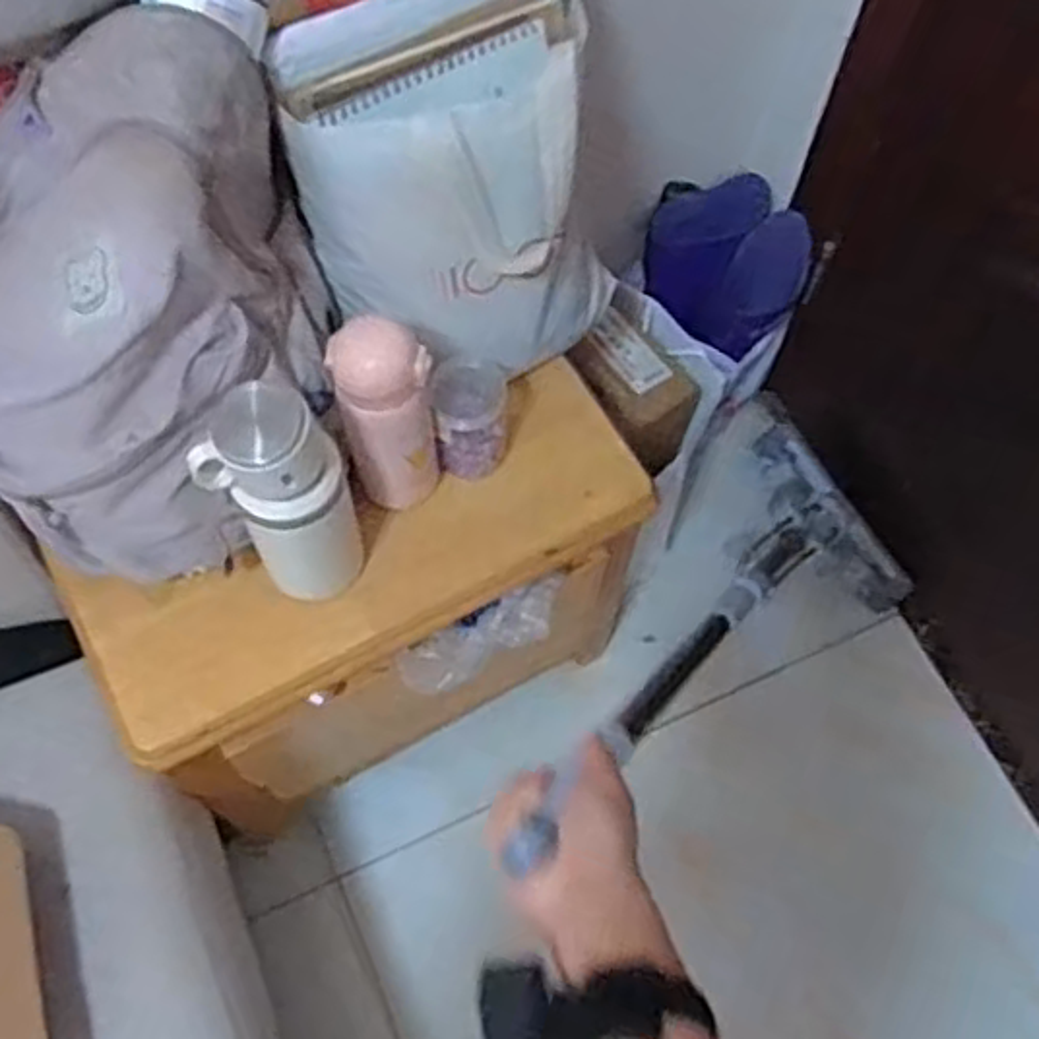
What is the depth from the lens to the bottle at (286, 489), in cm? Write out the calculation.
Edges: (221, 403), (357, 578)
Real span across the line of sight: about 16.4 cm
Apparent span = sqrt((357 - 221)^2 + (578 - 403)^2) = 222 px
Focal length: about 1080 px
Depth = focal length * real span / apparent span = 1080 * 16.4 / 222 = 79.8 cm
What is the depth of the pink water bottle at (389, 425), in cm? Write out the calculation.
Edges: (366, 315), (416, 504)
Real span across the line of sight: about 15.2 cm
Apparent span = sqrt((416 - 366)^2 + (504 - 315)^2) = 196 px
Depth = focal length * real span / apparent span = 1080 * 15.2 / 196 = 83.8 cm
